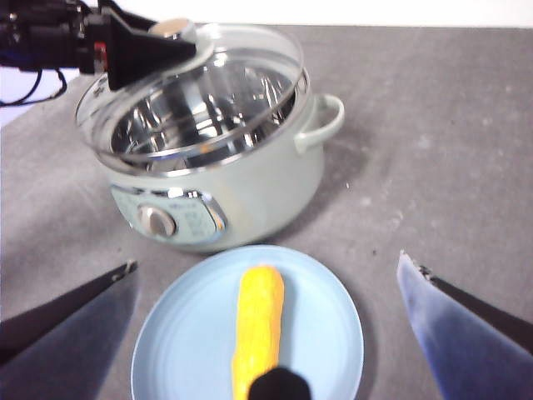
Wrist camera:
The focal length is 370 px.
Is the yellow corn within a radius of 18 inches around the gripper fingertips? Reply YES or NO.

YES

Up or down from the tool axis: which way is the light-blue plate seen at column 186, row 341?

down

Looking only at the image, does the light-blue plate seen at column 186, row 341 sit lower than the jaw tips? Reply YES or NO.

YES

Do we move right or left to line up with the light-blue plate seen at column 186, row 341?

left

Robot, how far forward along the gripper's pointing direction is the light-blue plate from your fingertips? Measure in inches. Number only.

7

